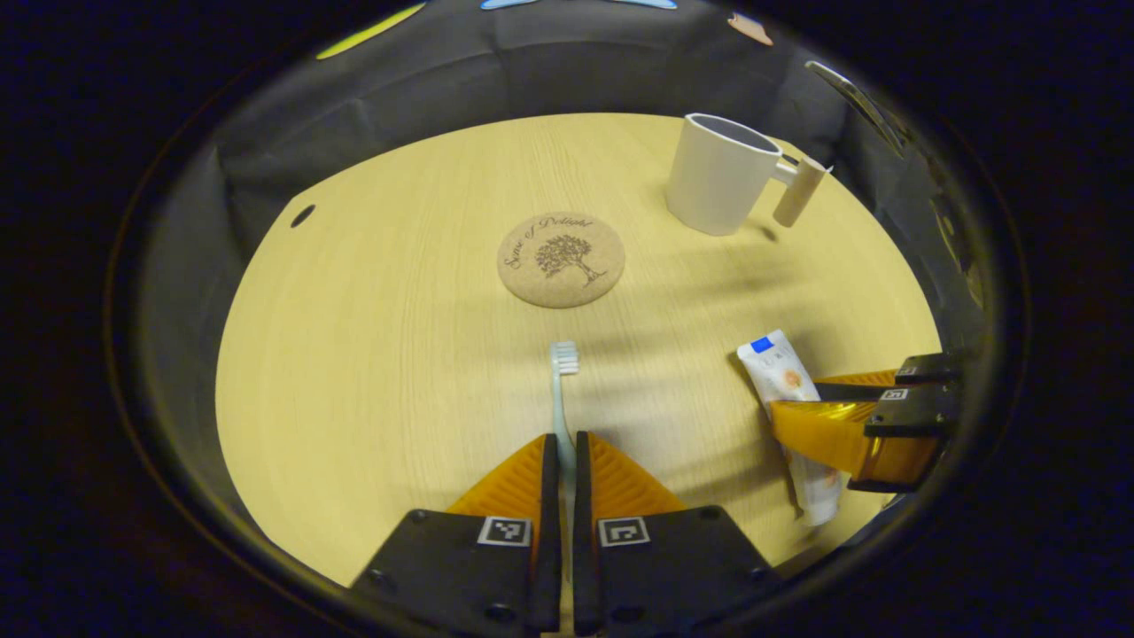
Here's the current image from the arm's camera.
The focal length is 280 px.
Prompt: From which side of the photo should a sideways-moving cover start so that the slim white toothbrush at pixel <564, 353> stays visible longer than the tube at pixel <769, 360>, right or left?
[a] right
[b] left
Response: a

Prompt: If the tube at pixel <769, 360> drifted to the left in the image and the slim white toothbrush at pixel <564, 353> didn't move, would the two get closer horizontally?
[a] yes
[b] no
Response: a

